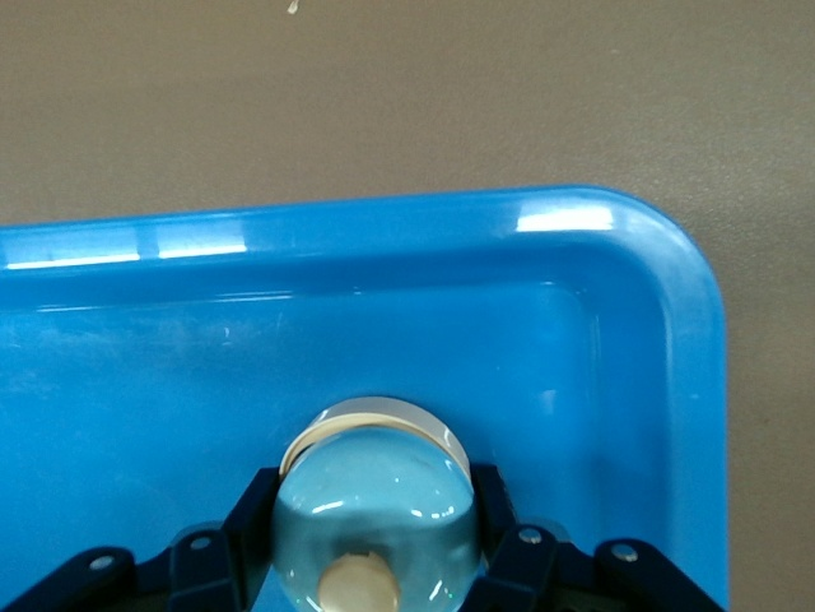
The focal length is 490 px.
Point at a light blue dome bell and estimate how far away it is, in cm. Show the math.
Position in the image: (376, 504)
Endpoints: (275, 504), (475, 504)
Apparent span = 475 − 275 = 200 px
Physical span ≈ 5.3 cm
Depth = focal length × physical span / apparent span = 490 × 5.3 / 200 = 13.0 cm
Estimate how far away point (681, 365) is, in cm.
11.8
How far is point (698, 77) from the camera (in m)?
0.142
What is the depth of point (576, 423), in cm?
15.0
